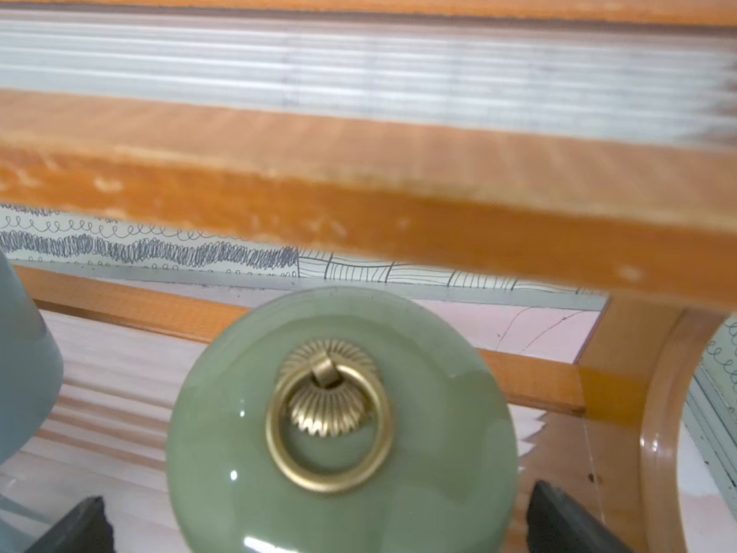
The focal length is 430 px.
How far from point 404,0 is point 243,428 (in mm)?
98

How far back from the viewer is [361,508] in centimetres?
7.4

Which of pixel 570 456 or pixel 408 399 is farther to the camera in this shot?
pixel 570 456

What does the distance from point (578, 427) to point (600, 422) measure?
0.046ft

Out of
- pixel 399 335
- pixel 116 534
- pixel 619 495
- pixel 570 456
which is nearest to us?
pixel 399 335

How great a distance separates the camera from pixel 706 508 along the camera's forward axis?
330 mm

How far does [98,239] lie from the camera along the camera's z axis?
1.493 ft

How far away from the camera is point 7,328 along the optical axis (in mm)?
142

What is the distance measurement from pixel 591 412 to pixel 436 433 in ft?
0.406

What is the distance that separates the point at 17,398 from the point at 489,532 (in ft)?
0.552

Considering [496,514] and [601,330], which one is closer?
[496,514]

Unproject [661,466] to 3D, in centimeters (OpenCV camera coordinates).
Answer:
(8.6, 5.3, 14.2)

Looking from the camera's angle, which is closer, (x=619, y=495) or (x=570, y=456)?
(x=619, y=495)

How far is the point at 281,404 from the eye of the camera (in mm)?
81

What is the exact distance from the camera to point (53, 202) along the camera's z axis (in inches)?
1.94

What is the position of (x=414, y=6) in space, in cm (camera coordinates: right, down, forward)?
(1.0, -6.0, 10.4)

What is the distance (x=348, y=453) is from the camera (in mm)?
77

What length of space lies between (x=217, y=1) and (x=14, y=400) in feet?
0.495

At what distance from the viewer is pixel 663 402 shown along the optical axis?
142 mm

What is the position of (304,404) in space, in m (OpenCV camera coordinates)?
(-0.013, 0.023, 0.082)

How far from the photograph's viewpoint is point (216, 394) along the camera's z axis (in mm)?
91

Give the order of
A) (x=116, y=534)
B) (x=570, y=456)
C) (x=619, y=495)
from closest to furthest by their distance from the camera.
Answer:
(x=619, y=495), (x=570, y=456), (x=116, y=534)
